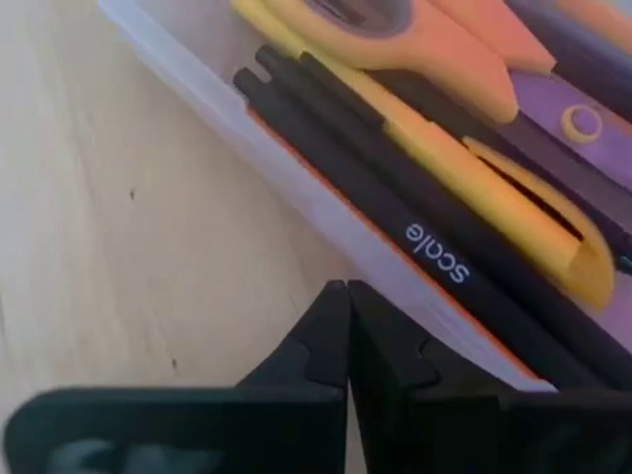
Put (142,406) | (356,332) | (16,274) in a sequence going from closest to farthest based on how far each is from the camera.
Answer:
(142,406) < (356,332) < (16,274)

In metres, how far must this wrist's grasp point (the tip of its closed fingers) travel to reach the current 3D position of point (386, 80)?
0.06

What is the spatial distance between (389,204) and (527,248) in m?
0.03

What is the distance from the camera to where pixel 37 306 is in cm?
10.5

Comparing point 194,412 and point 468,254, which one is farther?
point 468,254

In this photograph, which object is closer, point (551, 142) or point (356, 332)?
point (356, 332)

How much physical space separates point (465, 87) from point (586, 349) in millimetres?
71

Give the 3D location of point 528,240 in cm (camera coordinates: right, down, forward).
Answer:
(5.0, 0.1, 10.1)

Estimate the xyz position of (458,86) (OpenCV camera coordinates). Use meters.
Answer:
(0.038, -0.040, 0.113)

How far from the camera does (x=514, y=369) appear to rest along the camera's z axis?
0.323 feet

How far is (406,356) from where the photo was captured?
67 mm

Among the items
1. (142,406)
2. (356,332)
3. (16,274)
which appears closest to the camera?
(142,406)

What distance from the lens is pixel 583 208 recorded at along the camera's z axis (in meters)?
0.10

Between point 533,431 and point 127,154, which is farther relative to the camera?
point 127,154

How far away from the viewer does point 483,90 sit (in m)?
0.11

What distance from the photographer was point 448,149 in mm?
106

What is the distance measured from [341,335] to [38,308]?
8.1 cm

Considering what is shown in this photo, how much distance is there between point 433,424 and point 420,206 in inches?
2.45

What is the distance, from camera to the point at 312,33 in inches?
4.43

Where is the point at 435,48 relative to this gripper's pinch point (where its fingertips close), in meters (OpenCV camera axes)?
(0.023, -0.068, 0.002)

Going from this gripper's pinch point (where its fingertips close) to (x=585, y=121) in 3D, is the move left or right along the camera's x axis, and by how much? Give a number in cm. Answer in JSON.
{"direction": "right", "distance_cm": 6.6}

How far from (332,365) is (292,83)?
0.08 m

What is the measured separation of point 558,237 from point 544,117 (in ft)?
0.12

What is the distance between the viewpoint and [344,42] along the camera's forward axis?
11.0 cm

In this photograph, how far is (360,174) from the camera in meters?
0.11

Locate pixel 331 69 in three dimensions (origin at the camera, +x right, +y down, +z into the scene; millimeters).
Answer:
(4, -45, 114)
